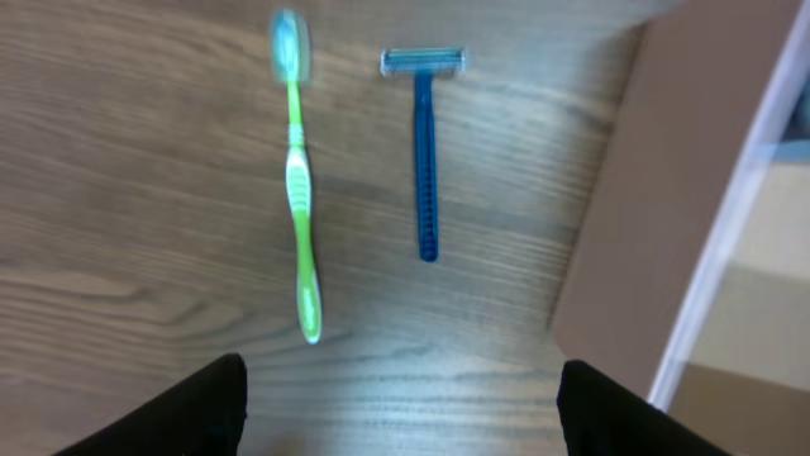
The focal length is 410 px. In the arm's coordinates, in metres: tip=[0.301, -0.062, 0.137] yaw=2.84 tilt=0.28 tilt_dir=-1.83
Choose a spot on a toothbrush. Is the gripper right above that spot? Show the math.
Toothbrush: pixel (287, 25)
Where the gripper would land: (408, 242)
Offset right in the picture ≈ -0.066 m
Offset up in the picture ≈ 0.119 m
Picture right, in the arm's axes = (cos(yaw), sin(yaw)) = (cos(2.84), sin(2.84)) = (-0.955, 0.297)
Picture up, in the arm's axes = (-sin(yaw), cos(yaw)) = (-0.297, -0.955)
Move = offset right × picture right + offset up × picture up = -0.066 × (-0.955, 0.297) + 0.119 × (-0.297, -0.955) = (0.028, -0.133) m
Goal = tip + move = (0.301, -0.062) + (0.028, -0.133) = (0.329, -0.195) m
Length of the move = √(0.028² + (-0.133)²) = 0.136 m
Lined up (within 0.02 m)? 0.136 ≥ 0.02, so no
